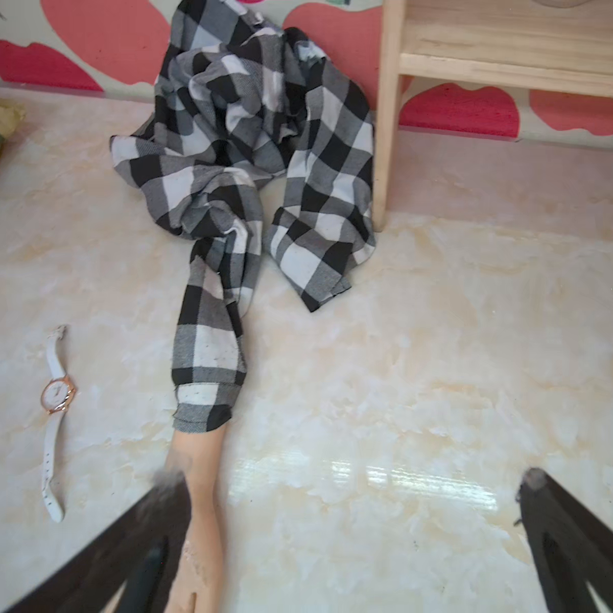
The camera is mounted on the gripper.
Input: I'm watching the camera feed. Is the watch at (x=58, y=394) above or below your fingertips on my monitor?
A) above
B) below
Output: A
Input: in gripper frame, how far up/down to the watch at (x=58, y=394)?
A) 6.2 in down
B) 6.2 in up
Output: A
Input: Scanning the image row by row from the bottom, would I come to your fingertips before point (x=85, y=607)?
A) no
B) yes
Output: A
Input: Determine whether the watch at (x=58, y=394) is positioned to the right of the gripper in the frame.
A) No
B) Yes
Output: A
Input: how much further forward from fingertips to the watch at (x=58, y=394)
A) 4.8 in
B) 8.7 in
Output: B
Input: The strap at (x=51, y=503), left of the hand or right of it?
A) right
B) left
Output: B
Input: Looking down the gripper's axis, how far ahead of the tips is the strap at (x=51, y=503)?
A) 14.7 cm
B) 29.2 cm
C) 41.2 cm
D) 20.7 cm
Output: A
